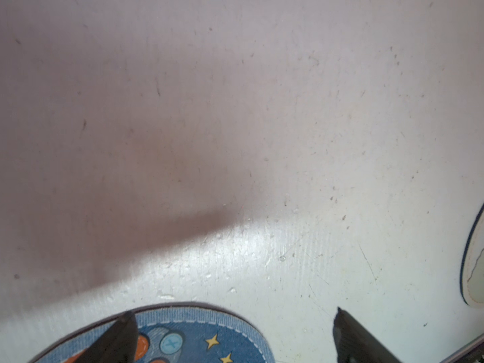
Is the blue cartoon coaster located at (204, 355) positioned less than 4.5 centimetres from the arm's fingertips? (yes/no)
No.
